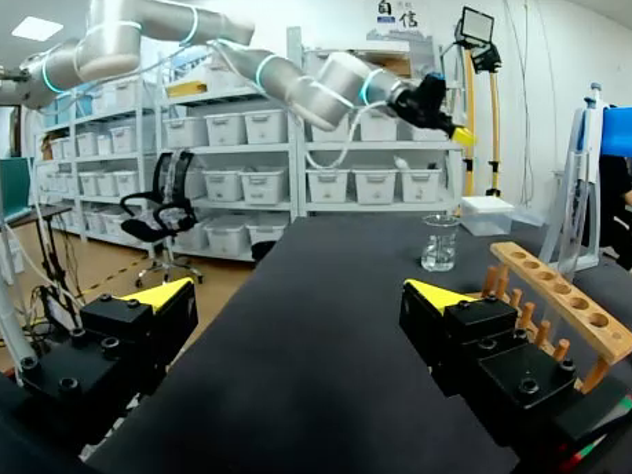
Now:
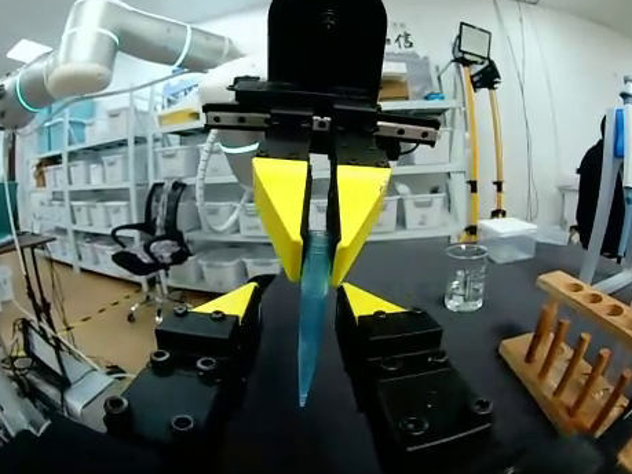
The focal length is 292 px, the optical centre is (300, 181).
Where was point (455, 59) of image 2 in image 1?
[457, 42]
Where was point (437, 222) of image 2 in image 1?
[433, 197]
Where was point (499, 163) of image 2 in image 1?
[496, 144]
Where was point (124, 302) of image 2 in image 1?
[132, 269]
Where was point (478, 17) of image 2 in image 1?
[484, 0]
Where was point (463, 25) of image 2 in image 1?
[466, 9]
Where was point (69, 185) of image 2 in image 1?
[77, 157]
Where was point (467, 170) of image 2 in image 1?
[464, 148]
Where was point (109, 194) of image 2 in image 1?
[117, 165]
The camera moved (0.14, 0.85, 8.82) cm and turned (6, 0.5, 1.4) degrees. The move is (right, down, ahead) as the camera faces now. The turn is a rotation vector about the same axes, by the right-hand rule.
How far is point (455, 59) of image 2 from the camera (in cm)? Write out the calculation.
Match in image 1: (457, 42)
Lens distortion: too large to triangulate
Depth by eye ≈ 151.4 cm
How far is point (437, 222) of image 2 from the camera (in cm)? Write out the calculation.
Match in image 1: (433, 197)
Lens distortion: too large to triangulate
Depth by eye ≈ 173.9 cm
